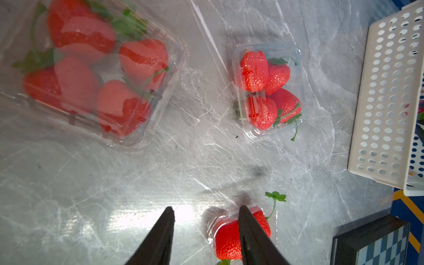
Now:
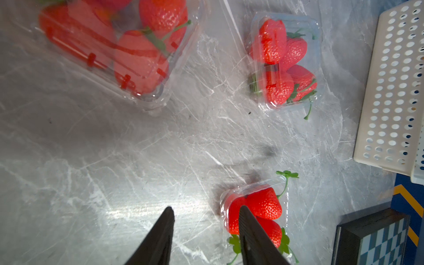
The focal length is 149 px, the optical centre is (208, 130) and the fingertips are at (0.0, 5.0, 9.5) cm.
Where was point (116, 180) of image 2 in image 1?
[105, 214]
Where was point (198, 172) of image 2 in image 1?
[187, 199]
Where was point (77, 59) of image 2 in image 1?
[59, 115]
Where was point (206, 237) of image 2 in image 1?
[197, 260]
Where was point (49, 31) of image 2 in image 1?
[32, 96]
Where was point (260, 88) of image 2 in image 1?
[244, 116]
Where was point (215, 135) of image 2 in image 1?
[202, 161]
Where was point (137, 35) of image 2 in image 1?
[117, 86]
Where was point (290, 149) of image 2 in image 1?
[280, 167]
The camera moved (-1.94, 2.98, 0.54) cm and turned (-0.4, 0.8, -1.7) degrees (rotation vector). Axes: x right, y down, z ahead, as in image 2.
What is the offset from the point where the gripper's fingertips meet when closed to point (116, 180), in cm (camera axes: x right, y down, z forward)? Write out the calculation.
In image 1: (105, 214)
Lens distortion: small
With the camera's turn undone = (105, 214) rotated by (0.4, -0.8, 1.7) degrees = (100, 210)
Parallax in y = 210 - 180 = 30 px
Pixels from centre = 210 - 130 = 80 px
Depth = (focal length * move down - pixels from centre * move ahead) / parallax = (149 * 2.98 - 80 * 0.54) / 30 = (444.02 - 43.2) / 30 = 400.82 / 30 = 13.4 cm
Right of the camera: about -8.3 cm
Down from the camera: about 4.2 cm
Offset = (right, down, depth) - fingertips = (-8.3, 4.2, 13.4) - (0.0, 5.0, 9.5) = (-8.3, -0.8, 3.9) cm
Between the fingers? no
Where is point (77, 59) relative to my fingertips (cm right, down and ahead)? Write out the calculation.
In image 1: (59, 115)
Lens distortion: small
With the camera's turn undone = (59, 115) rotated by (0.4, -0.8, 1.7) degrees = (55, 109)
Parallax in y = 109 - 59 = 50 px
Pixels from centre = 109 - 130 = -21 px
Depth = (focal length * move down - pixels from centre * move ahead) / parallax = (149 * 2.98 - (-21) * 0.54) / 50 = (444.02 - (-11.34)) / 50 = 455.36 / 50 = 9.1 cm
Right of the camera: about -8.0 cm
Down from the camera: about -4.1 cm
Offset = (right, down, depth) - fingertips = (-8.0, -4.1, 9.1) - (0.0, 5.0, 9.5) = (-8.0, -9.1, -0.4) cm
Between the fingers? no
